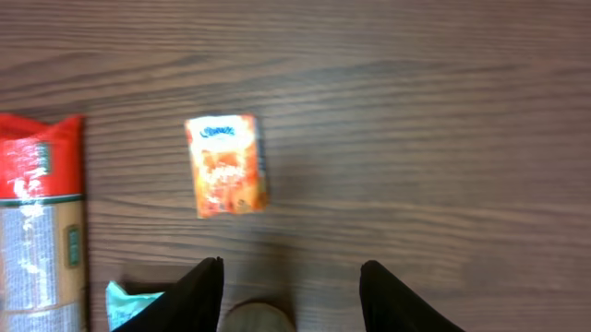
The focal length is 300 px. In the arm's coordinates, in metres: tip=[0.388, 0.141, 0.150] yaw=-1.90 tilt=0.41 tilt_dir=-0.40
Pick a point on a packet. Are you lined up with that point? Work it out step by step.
Packet: at (42, 234)
Where the gripper would land: (288, 203)
Gap right in the image ≈ -0.182 m
Gap up in the image ≈ -0.020 m
Image right, in the arm's axes = (cos(yaw), sin(yaw)) = (cos(-1.90), sin(-1.90)) = (-0.323, -0.946)
Image up, in the arm's axes = (-sin(yaw), cos(yaw)) = (0.946, -0.323)
Move = gap right · image right + gap up · image up = -0.182 · (-0.323, -0.946) + (-0.020) · (0.946, -0.323) = (0.040, 0.179) m
Target = tip + move = (0.388, 0.141) + (0.040, 0.179) = (0.428, 0.320) m
Length of the move = √(0.040² + 0.179²) = 0.183 m
Lined up (within 0.02 m)? 0.183 ≥ 0.02, so no
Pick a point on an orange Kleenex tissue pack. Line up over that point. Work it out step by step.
Orange Kleenex tissue pack: at (224, 139)
Where the gripper would land: (288, 203)
Gap right in the image ≈ -0.047 m
Gap up in the image ≈ 0.051 m
Image right, in the arm's axes = (cos(yaw), sin(yaw)) = (cos(-1.90), sin(-1.90)) = (-0.323, -0.946)
Image up, in the arm's axes = (-sin(yaw), cos(yaw)) = (0.946, -0.323)
Move = gap right · image right + gap up · image up = -0.047 · (-0.323, -0.946) + 0.051 · (0.946, -0.323) = (0.063, 0.028) m
Target = tip + move = (0.388, 0.141) + (0.063, 0.028) = (0.451, 0.169) m
Length of the move = √(0.063² + 0.028²) = 0.069 m
Lined up before the move (within 0.02 m)? 0.069 ≥ 0.02, so no
